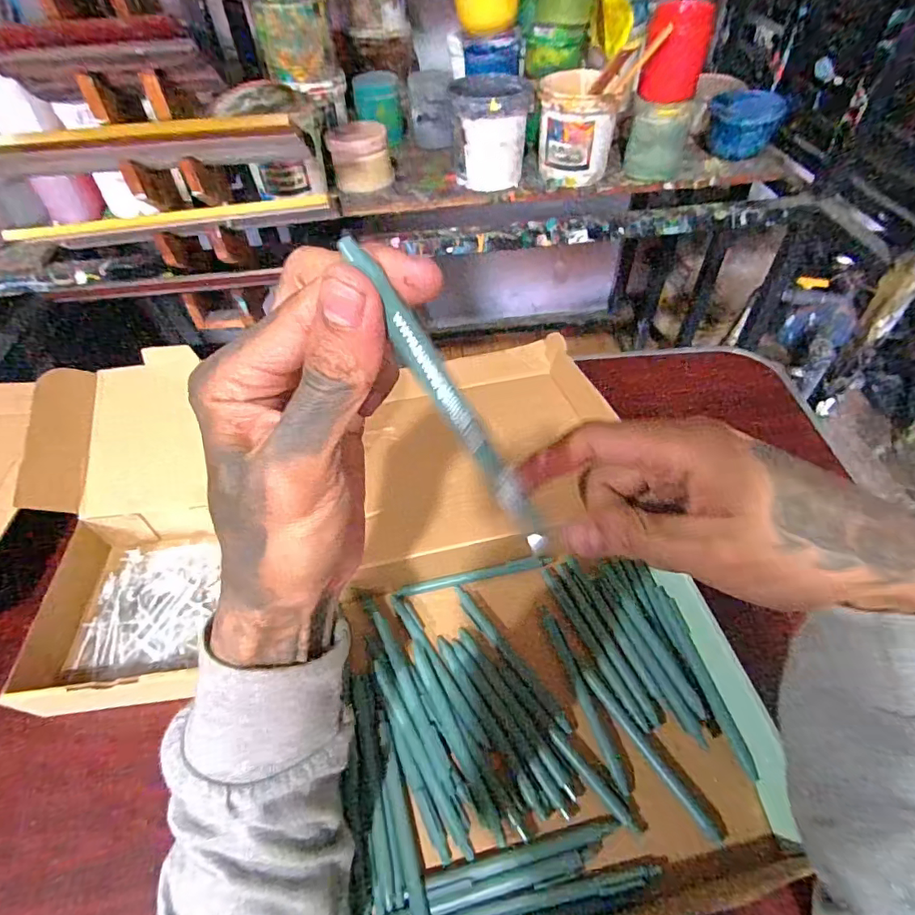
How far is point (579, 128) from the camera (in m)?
0.735
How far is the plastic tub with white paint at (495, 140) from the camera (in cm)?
78.8
